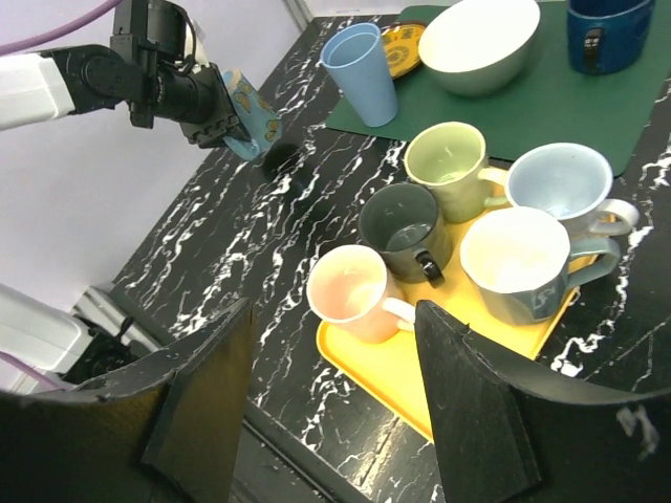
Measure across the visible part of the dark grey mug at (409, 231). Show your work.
Actual span ~ 11.4 cm
Edge pixels: (375, 194), (443, 267)
Span in the image = sqrt((443 - 375)**2 + (267 - 194)**2) = 100 px
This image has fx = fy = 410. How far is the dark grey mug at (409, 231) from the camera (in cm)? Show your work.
Distance = focal length * actual span / span in the image = 410 * 11.4 / 100 = 46.7 cm
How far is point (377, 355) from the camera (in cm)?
46.3
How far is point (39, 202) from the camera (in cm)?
66.3
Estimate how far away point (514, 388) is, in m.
0.071
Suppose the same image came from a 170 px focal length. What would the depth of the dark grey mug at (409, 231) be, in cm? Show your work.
Distance = focal length * actual span / span in the image = 170 * 11.4 / 100 = 19.4 cm
